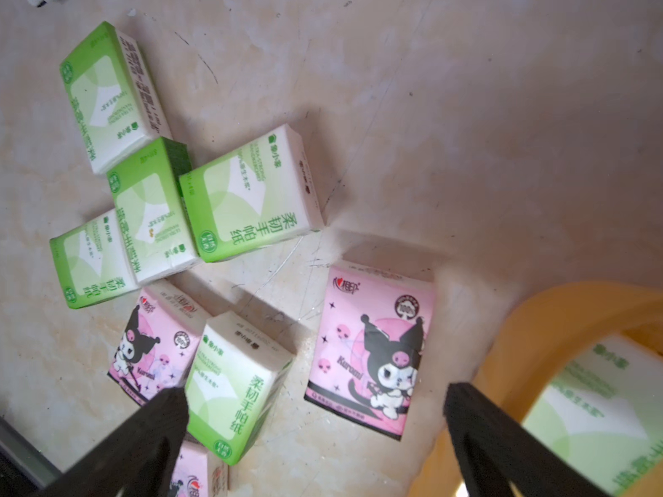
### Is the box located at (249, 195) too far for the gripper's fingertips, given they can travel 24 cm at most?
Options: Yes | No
No

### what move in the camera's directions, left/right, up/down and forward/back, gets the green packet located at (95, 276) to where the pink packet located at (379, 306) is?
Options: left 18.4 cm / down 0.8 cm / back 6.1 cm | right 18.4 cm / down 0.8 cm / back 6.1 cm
right 18.4 cm / down 0.8 cm / back 6.1 cm

